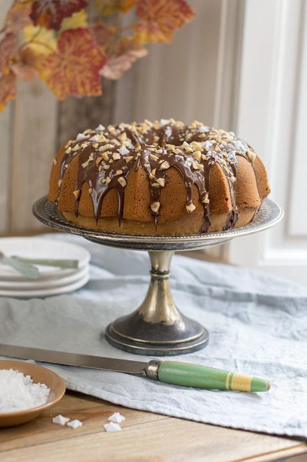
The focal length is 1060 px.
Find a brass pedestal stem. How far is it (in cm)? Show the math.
Pixel: (157, 319)
Edges: (154, 354), (162, 252)
Span in the image = sqrt((162 - 154)**2 + (354 - 252)**2) = 102 px
Physical span ~ 11.9 cm
Distance = focal length * physical span / span in the image = 1060 * 11.9 / 102 = 123.7 cm
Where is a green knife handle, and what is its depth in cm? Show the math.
Pixel: (208, 377)
Edges: (157, 370), (268, 386)
Span in the image = sqrt((268 - 157)**2 + (386 - 370)**2) = 112 px
Physical span ~ 11.7 cm
Distance = focal length * physical span / span in the image = 1060 * 11.7 / 112 = 110.7 cm
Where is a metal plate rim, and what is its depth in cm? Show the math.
Pixel: (157, 242)
Edges: (37, 218), (275, 224)
Span in the image = sqrt((275 - 37)**2 + (224 - 218)**2) = 238 px
Physical span ~ 26.2 cm
Distance = focal length * physical span / span in the image = 1060 * 26.2 / 238 = 116.7 cm
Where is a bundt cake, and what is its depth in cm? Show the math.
Pixel: (157, 179)
Edges: (51, 177), (267, 181)
Span in the image = sqrt((267 - 51)**2 + (181 - 177)**2) = 216 px
Physical span ~ 23.6 cm
Distance = focal length * physical span / span in the image = 1060 * 23.6 / 216 = 115.8 cm
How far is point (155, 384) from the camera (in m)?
1.120
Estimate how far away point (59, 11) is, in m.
1.374
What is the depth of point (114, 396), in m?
1.094
